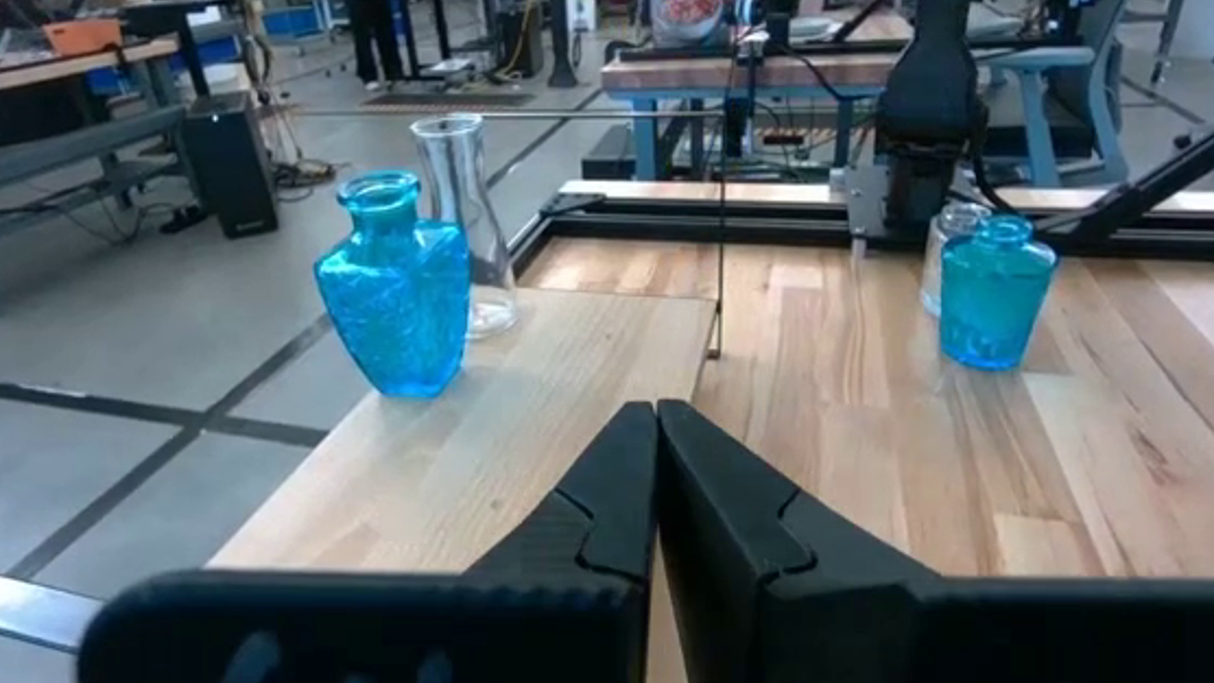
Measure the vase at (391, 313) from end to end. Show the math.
Actual size ≈ 13.0 cm
Edge pixels: (391, 173), (391, 393)
Apparent size = 393 - 173 = 220 px
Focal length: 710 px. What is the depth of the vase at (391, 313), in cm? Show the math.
Depth = focal length · actual size / apparent size = 710 · 13.0 / 220 = 42.0 cm
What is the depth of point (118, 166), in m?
3.397
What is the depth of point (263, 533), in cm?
33.6
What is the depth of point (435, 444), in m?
0.390
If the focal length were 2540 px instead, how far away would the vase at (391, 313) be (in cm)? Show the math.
Depth = focal length · actual size / apparent size = 2540 · 13.0 / 220 = 150.1 cm
